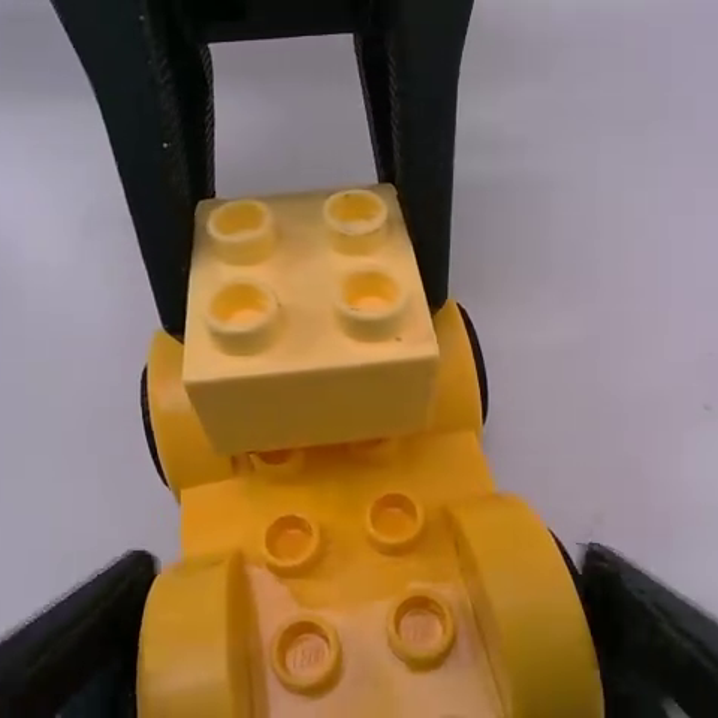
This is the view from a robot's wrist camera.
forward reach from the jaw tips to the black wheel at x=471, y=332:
2.9 centimetres
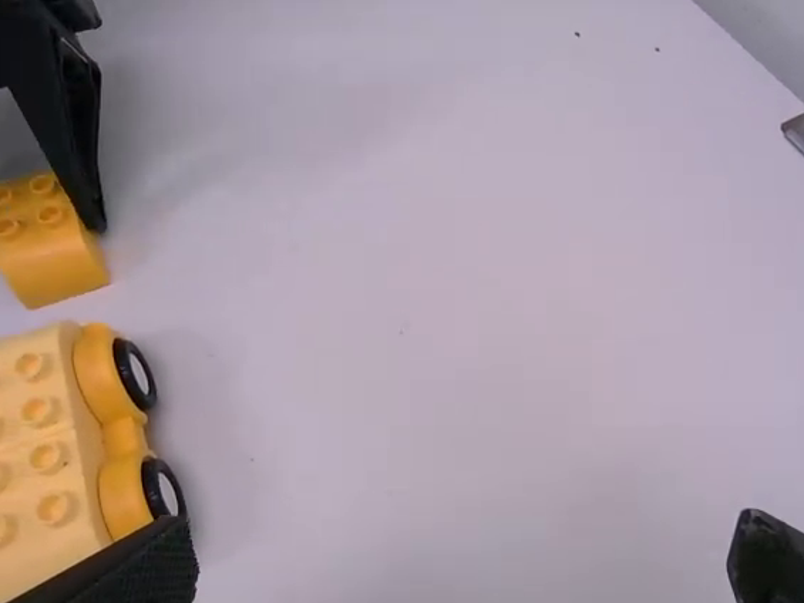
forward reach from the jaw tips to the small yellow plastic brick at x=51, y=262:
14.0 centimetres
